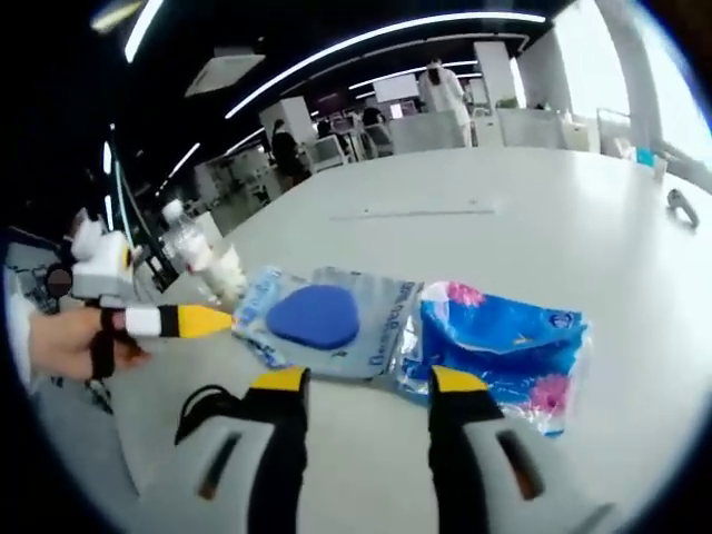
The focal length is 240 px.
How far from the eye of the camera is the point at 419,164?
66.4cm

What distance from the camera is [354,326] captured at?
0.659 ft

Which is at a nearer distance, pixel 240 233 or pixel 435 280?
pixel 435 280

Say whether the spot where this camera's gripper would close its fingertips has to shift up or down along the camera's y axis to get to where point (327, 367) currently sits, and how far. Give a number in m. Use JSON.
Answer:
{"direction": "down", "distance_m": 0.025}

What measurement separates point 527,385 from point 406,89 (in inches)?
131.23

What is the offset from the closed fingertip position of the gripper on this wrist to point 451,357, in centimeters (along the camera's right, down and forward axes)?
(4.9, 0.7, 1.8)

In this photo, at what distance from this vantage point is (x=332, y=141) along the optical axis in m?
2.464

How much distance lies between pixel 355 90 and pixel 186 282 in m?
5.438

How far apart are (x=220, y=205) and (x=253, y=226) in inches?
189.13

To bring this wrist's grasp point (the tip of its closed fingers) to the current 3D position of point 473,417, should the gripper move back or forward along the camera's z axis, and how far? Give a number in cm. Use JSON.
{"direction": "back", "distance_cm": 7.2}

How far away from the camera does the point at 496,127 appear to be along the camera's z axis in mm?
2051

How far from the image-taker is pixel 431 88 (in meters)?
1.758

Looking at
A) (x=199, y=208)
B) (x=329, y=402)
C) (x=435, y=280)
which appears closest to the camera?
(x=329, y=402)

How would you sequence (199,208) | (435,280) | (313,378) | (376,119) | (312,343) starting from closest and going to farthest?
(313,378)
(312,343)
(435,280)
(376,119)
(199,208)

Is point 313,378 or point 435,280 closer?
point 313,378

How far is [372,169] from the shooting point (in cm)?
77.0

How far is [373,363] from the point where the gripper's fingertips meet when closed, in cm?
3.8

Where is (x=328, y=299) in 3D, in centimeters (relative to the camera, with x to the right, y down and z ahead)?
(-3.6, 3.3, 23.7)

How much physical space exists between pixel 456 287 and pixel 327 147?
110.26 inches

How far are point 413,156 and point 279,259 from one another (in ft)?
2.185

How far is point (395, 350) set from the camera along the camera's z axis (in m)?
0.154

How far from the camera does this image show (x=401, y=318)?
0.174 metres

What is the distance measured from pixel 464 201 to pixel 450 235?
0.113 metres

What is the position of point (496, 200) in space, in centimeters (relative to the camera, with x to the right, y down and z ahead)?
(22.3, -11.3, 33.7)

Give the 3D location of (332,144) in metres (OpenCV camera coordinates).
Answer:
(-0.382, -1.469, 2.483)

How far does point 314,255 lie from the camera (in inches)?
13.97
